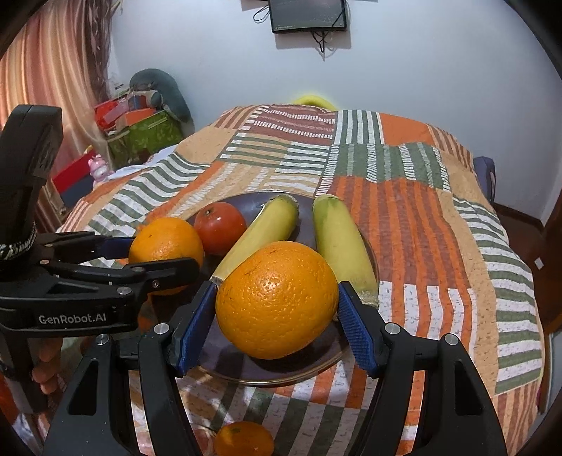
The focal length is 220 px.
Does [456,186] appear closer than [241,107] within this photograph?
Yes

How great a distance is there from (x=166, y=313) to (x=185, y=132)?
1690mm

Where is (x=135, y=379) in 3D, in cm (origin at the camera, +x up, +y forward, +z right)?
(-11.7, 11.6, -11.0)

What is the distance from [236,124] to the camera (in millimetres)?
445

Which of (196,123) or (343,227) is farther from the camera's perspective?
(196,123)

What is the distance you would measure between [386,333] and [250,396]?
0.102 meters

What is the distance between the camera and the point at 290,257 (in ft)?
0.343

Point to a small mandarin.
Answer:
(244,438)

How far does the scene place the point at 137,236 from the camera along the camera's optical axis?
14.5 cm

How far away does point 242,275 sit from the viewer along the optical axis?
103 millimetres

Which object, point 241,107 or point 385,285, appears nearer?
point 385,285

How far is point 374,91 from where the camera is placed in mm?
903

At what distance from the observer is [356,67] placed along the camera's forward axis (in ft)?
2.766

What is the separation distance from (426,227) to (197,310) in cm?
24.4

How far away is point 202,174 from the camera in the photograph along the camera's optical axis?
0.347 m

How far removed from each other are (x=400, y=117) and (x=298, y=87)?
866 millimetres

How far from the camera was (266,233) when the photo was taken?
17.6 centimetres

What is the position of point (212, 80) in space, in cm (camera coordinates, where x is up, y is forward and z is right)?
(100.3, 112.9, -40.9)

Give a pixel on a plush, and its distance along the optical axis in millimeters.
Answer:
[170,92], 1137 millimeters
